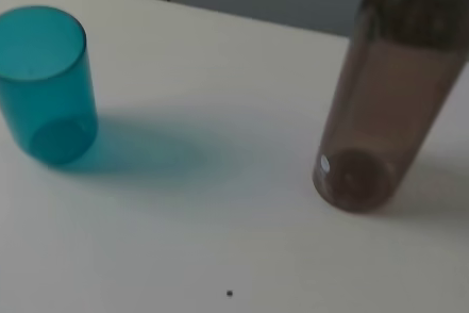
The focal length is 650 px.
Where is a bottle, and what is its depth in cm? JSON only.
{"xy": [414, 39], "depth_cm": 32.4}
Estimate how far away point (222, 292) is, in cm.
44.3
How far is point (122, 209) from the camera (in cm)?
47.3
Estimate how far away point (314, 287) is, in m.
0.446
